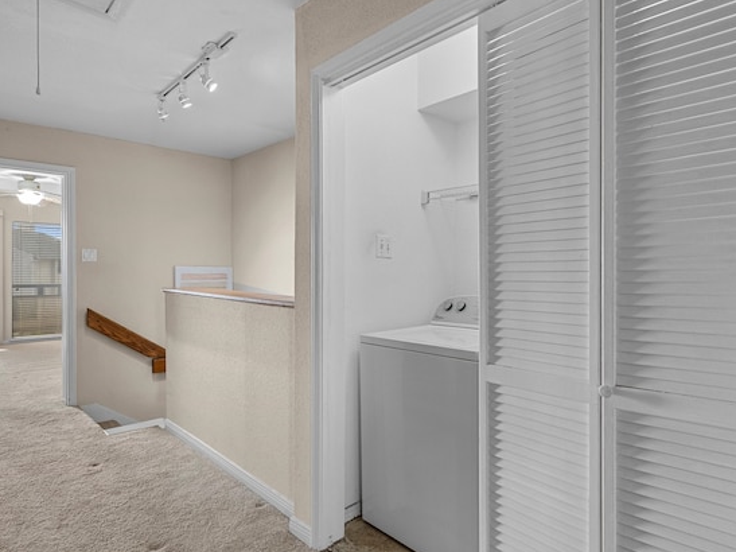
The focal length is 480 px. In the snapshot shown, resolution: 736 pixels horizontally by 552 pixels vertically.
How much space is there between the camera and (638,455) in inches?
43.0

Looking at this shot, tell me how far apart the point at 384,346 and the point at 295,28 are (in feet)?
4.93

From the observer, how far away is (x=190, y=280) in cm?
497

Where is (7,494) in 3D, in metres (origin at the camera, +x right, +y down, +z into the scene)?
(-1.83, 1.11, 2.53)

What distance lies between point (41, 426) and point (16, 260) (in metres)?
5.55

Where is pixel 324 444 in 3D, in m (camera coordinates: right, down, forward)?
(-0.18, 0.71, 2.04)

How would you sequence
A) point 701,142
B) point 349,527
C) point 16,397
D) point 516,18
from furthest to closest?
point 16,397
point 349,527
point 516,18
point 701,142

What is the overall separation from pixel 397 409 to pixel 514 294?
2.99ft

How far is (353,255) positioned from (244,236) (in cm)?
309

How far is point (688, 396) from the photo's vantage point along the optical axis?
1018mm

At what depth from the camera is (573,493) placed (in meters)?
1.22

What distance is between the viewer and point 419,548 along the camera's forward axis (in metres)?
1.99

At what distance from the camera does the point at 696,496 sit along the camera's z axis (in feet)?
3.29

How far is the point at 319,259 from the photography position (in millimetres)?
2012

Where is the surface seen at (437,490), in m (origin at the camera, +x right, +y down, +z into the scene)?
(0.28, 0.84, 1.89)

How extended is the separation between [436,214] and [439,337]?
77 centimetres

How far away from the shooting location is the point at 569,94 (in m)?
1.22

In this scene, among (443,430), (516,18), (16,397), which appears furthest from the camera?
(16,397)

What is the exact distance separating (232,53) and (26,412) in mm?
3251

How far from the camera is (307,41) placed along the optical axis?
211 centimetres

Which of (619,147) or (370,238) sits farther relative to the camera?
(370,238)

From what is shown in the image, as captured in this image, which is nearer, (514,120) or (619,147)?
(619,147)

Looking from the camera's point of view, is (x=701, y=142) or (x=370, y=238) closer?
(x=701, y=142)
